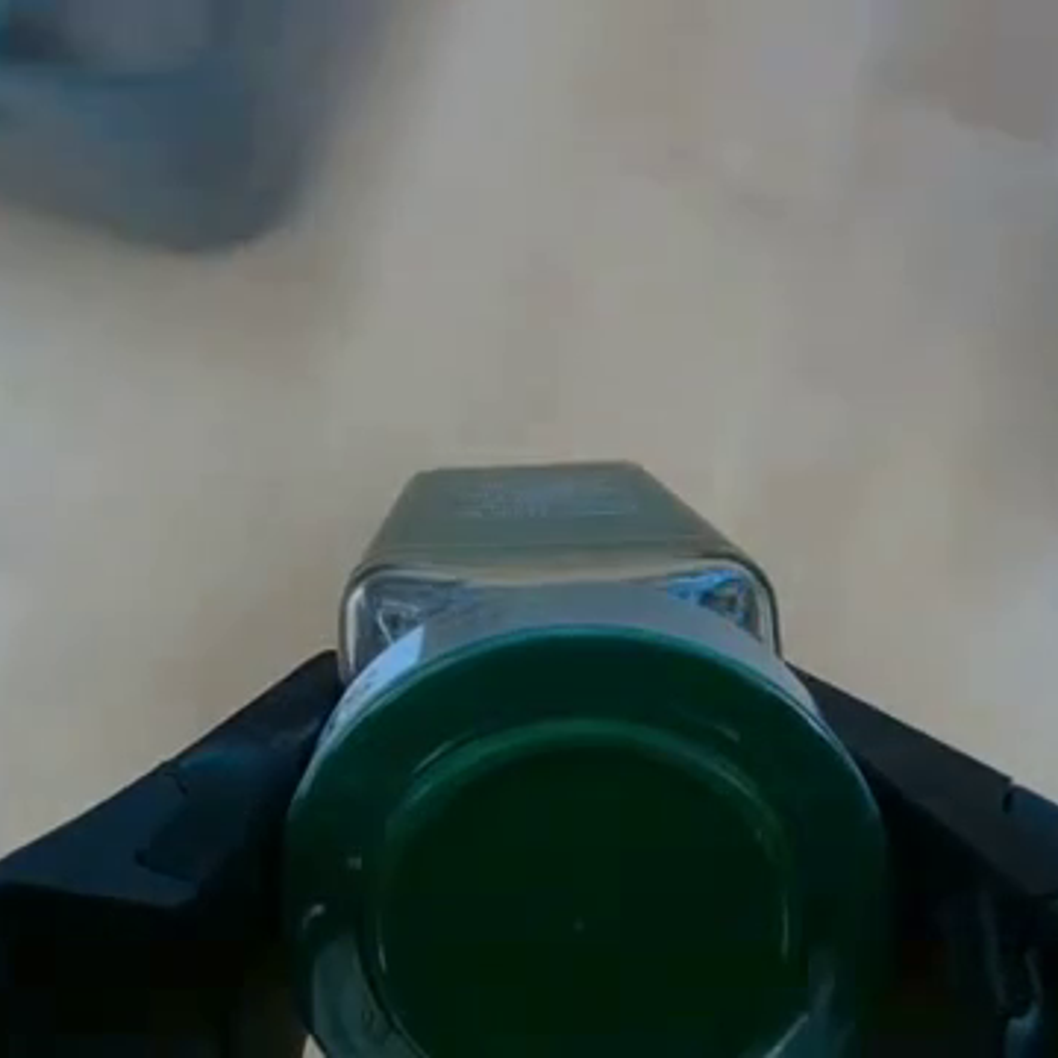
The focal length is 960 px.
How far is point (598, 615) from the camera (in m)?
0.070
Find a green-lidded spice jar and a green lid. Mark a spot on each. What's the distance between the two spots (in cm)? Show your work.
Green-lidded spice jar: at (565, 794), depth ≈ 6.8 cm
Green lid: at (371, 853), depth ≈ 7.0 cm
Gap in the image plane ≈ 1.5 cm
Depth gap = 7.0 - 6.8 = 0.2 cm
Total distance = √(gap in the image plane² + depth gap²) = √(1.5² + 0.2²) = 1.5 cm
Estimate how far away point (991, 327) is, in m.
0.216
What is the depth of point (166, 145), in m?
0.205
